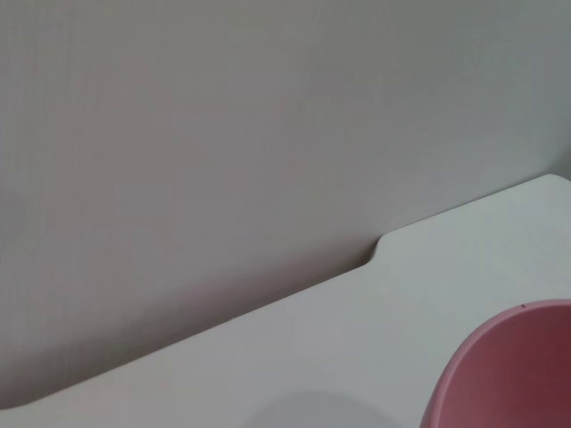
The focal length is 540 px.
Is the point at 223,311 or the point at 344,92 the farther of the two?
the point at 223,311

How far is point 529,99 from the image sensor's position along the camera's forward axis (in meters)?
0.563

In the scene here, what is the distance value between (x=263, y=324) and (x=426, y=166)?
0.221 metres

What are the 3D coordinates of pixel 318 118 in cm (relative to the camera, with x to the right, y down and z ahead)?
(2.6, -6.6, 36.4)

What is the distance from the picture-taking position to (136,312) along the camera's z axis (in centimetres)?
37.2

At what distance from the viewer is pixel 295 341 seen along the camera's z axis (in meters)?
0.406

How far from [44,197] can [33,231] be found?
0.021 meters

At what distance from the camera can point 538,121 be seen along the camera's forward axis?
61.8 cm

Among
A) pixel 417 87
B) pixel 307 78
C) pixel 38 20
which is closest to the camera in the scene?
pixel 38 20

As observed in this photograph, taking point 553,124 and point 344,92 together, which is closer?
point 344,92

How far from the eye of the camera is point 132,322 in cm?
37.6

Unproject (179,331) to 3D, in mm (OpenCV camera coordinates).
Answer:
(-77, 89, 419)

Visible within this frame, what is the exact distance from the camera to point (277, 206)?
1.309 ft

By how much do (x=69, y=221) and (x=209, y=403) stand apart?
0.148m

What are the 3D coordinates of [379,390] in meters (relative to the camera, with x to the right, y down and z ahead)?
(0.071, 0.124, 0.391)

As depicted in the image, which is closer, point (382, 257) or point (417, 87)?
point (417, 87)

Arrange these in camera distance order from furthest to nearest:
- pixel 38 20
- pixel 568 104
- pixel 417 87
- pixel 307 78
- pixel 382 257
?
pixel 568 104
pixel 382 257
pixel 417 87
pixel 307 78
pixel 38 20

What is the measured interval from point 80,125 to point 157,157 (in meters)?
0.050

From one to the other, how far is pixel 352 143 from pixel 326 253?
12.5cm

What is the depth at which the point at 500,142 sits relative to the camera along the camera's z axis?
23.04 inches

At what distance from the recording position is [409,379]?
0.406m

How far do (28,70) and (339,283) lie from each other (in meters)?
0.313

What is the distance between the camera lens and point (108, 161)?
27.9 centimetres
